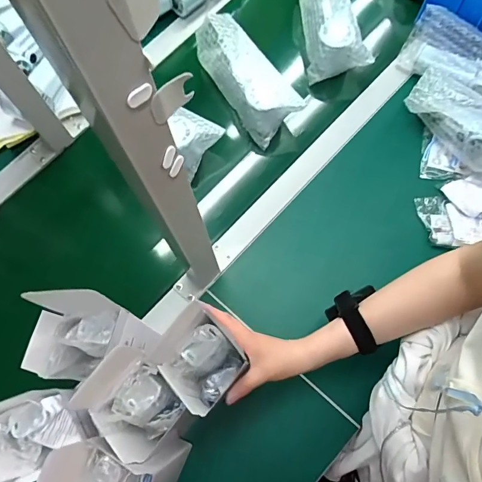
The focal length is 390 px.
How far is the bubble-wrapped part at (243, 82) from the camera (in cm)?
63.7
